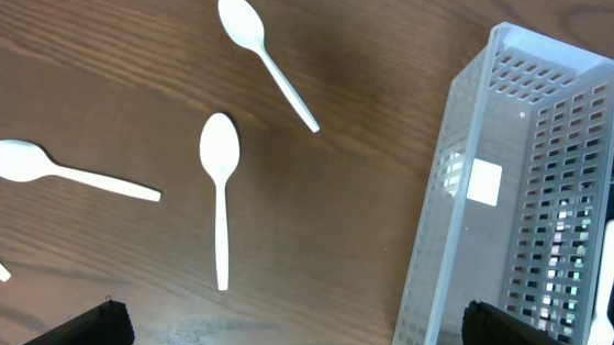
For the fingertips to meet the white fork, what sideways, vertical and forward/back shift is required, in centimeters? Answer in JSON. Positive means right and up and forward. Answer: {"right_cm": 31.7, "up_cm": -21.9, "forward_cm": 19.2}
